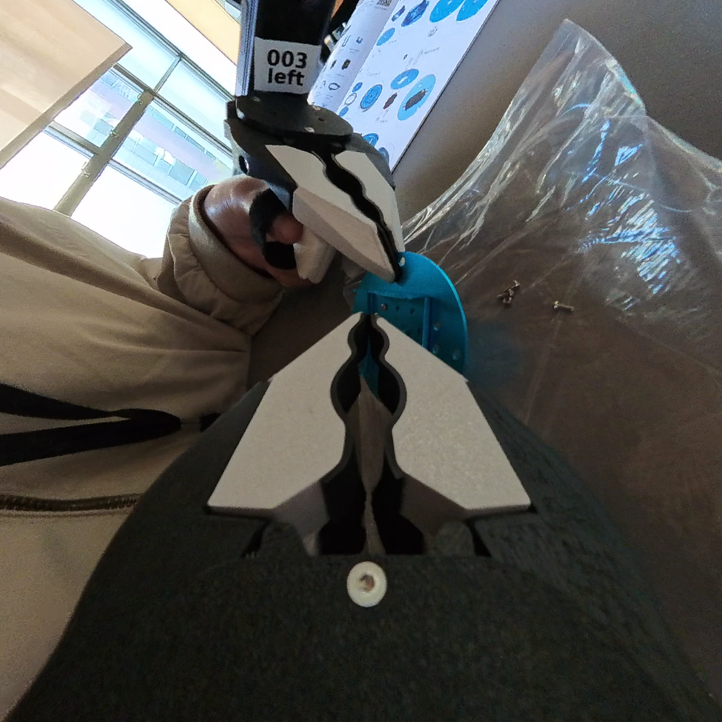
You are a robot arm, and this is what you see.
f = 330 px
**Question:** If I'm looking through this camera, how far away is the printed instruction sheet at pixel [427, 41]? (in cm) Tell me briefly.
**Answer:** It's 29.1 cm away.

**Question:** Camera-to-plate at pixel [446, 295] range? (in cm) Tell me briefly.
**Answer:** Roughly 13.4 cm.

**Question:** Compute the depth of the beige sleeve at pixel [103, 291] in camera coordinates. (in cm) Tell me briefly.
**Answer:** It's 27.0 cm away.

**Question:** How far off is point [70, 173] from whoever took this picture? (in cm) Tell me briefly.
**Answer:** 210.5 cm or so.

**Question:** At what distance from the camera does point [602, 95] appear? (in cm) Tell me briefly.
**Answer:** That's 13.7 cm.

